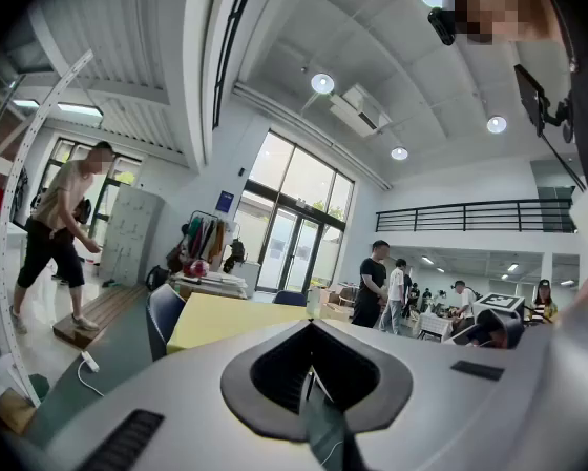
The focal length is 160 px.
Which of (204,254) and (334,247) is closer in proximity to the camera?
(204,254)

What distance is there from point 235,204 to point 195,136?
1.74 meters

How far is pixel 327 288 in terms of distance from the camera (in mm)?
4340

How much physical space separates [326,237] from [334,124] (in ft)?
12.35

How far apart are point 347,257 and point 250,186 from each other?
11.779ft

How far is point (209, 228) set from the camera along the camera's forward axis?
290.7 cm

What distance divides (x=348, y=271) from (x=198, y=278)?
4.26 meters

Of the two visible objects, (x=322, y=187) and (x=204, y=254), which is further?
(x=322, y=187)

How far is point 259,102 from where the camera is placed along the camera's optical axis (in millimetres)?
3450

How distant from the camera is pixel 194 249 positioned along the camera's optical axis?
2678 millimetres

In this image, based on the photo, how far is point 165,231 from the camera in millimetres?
2893

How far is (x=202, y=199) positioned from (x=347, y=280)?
4.69 m

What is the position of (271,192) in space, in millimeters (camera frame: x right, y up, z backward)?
(-610, 1141, -4212)

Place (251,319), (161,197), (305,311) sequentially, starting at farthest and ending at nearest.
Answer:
1. (161,197)
2. (305,311)
3. (251,319)

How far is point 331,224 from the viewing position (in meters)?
5.04

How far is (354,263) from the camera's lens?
5.09m

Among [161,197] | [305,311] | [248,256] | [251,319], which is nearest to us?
[251,319]

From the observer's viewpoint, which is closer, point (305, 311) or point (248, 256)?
point (305, 311)

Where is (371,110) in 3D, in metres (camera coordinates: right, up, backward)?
(1.792, 3.048, -3.050)

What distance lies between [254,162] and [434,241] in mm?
5357

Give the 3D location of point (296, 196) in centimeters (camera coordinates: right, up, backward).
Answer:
(6.9, 115.0, -458.2)

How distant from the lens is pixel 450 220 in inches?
129.79

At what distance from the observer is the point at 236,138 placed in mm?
3569
